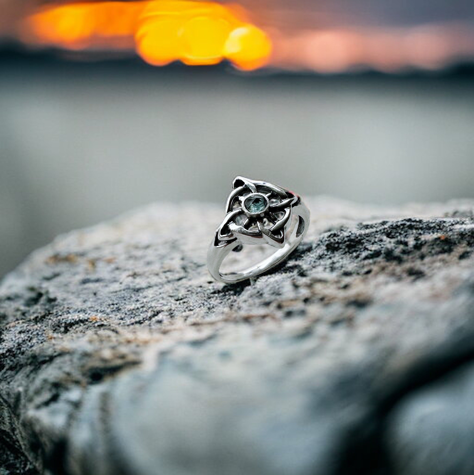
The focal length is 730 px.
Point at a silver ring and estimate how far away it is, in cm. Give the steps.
Position in the image: (258, 226)
Opposite edges: (211, 274), (292, 192)
Apparent size = sqrt((292 - 211)^2 + (274 - 192)^2) = 115 px
Actual size ≈ 2.1 cm
Depth = focal length * actual size / apparent size = 730 * 2.1 / 115 = 13.3 cm
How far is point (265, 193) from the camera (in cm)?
13.5
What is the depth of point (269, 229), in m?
0.132
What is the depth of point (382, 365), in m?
0.096
